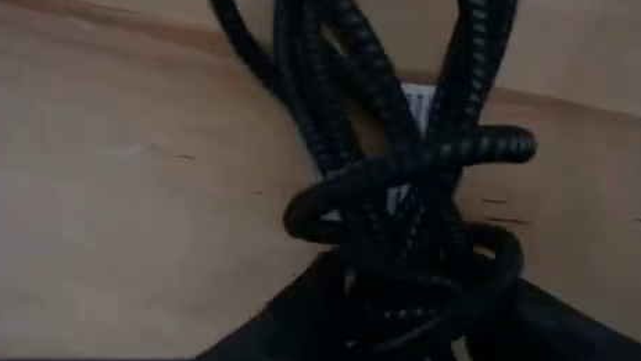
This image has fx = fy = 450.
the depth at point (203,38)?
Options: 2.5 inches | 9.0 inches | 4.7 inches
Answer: 4.7 inches
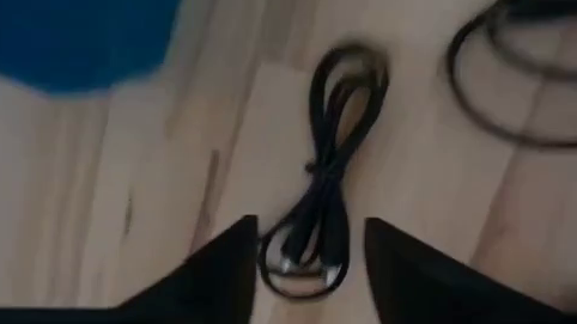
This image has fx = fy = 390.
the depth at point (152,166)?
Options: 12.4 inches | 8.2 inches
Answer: 8.2 inches
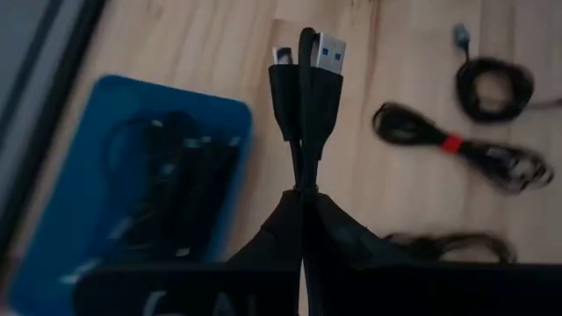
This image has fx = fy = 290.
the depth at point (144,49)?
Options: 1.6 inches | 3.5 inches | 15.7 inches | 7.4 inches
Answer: 15.7 inches
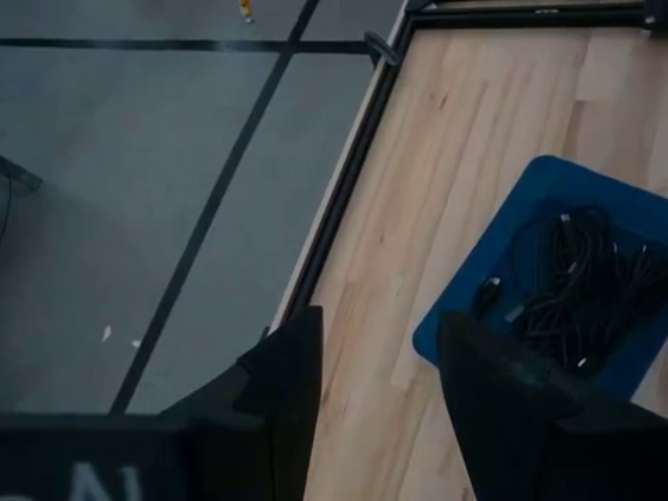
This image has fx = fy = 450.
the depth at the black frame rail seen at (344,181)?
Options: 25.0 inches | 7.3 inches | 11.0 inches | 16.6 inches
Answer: 25.0 inches
